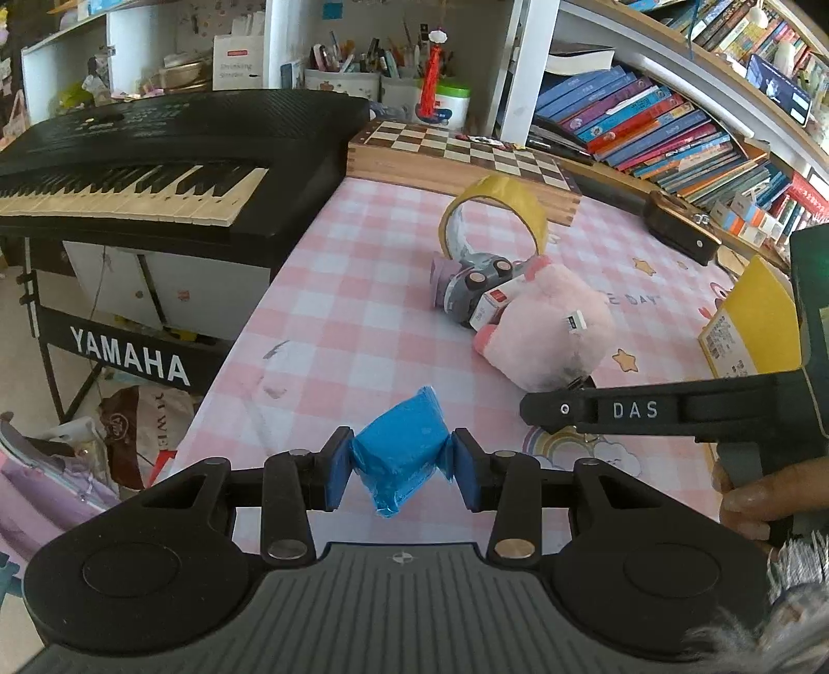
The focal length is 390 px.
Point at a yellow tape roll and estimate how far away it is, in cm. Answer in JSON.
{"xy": [505, 190], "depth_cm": 26.7}
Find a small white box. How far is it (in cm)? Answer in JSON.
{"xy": [237, 57], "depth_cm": 52.3}
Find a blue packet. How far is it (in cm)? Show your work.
Location: (398, 450)
Endpoints: (362, 480), (446, 427)
Size in pixels = sqrt((446 - 362)^2 + (480 - 427)^2) = 99 px
True size ≈ 3.7 cm
Depth = focal length * true size / size in pixels = 390 * 3.7 / 99 = 14.6 cm
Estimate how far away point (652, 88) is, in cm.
44.5
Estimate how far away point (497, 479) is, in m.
0.10
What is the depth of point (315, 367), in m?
0.24
